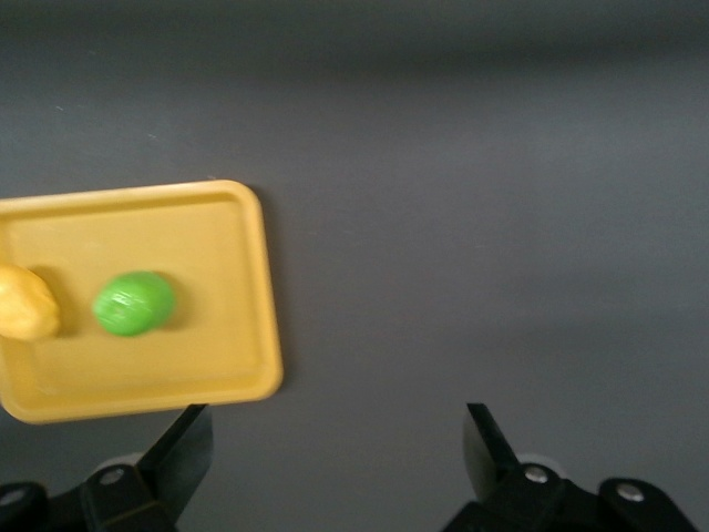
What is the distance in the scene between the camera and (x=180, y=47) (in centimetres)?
47.5

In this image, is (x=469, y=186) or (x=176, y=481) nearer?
(x=176, y=481)

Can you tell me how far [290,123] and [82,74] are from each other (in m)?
0.236

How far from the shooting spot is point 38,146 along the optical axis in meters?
0.482

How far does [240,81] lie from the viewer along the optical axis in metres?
0.485

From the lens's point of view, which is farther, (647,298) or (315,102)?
(647,298)

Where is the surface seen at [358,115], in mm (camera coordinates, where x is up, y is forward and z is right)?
(177, 498, 1)

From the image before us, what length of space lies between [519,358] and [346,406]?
233 mm

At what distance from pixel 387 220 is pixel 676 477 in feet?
1.801

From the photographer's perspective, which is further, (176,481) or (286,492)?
(286,492)

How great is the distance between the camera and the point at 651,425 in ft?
1.916

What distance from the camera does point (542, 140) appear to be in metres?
0.515

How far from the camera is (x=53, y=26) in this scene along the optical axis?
1.525 feet

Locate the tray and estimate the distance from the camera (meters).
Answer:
[212, 222], 0.505 meters

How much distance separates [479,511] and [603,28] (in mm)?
593

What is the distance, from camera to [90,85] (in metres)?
0.476

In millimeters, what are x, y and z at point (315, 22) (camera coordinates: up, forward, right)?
(276, 480, -48)

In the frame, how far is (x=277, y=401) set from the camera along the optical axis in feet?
1.794
